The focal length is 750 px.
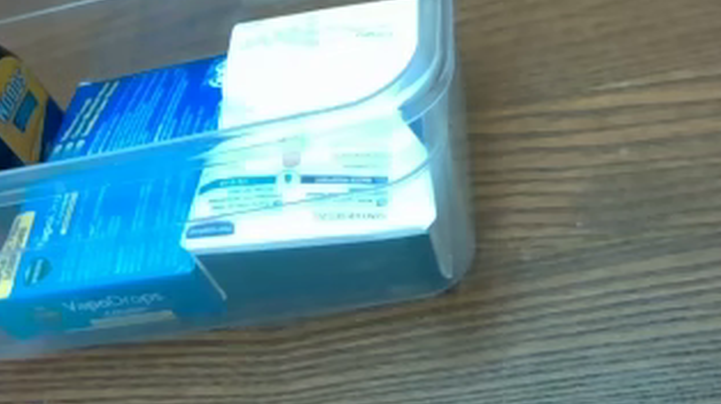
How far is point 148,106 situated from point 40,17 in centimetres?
5.8

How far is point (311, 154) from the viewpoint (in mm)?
230

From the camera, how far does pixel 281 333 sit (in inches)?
10.28

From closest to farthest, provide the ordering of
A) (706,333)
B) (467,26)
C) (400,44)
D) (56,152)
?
(706,333) → (400,44) → (56,152) → (467,26)

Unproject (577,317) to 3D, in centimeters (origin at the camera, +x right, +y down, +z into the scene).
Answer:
(6.8, 3.6, 23.0)

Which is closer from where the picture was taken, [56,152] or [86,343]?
[86,343]

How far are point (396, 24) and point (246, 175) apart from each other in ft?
0.26

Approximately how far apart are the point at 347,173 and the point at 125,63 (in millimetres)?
143

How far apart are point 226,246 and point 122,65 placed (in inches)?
5.27

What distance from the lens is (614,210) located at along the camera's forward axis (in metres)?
0.25

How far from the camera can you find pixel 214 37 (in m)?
0.32

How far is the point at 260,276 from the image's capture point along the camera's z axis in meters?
0.24

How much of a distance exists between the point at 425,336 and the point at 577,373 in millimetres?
50

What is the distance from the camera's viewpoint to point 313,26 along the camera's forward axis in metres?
0.28

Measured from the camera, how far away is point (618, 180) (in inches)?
10.03

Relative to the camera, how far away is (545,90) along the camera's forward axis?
0.29 metres

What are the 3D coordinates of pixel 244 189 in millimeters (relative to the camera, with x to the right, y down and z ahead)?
(-36, -4, 240)

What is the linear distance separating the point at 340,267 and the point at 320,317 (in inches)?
1.30

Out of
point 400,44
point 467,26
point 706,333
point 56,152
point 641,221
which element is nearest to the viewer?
point 706,333

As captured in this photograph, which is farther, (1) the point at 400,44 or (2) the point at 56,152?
(2) the point at 56,152

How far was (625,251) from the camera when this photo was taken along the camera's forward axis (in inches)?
9.36

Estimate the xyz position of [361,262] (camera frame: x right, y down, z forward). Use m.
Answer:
(0.001, 0.019, 0.232)

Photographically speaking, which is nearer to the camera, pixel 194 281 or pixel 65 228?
pixel 194 281
